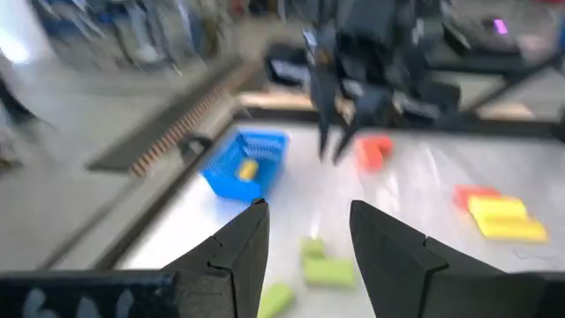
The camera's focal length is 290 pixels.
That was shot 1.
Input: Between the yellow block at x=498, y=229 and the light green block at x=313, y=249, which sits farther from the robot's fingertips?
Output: The yellow block
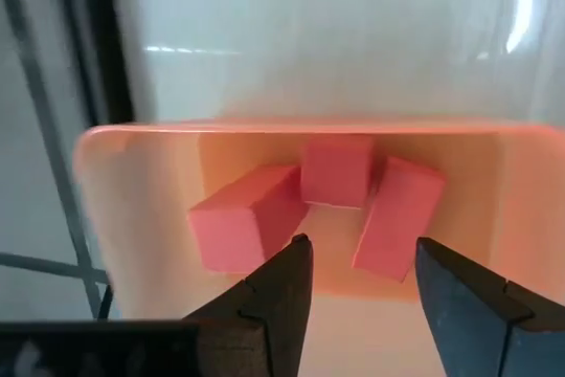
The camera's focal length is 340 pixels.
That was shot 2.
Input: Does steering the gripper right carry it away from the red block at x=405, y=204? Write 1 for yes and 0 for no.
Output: 0
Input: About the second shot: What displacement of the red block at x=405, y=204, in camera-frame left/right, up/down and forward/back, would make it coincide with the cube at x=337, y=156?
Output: Left: 3.2cm, up: 2.1cm, back: 1.4cm
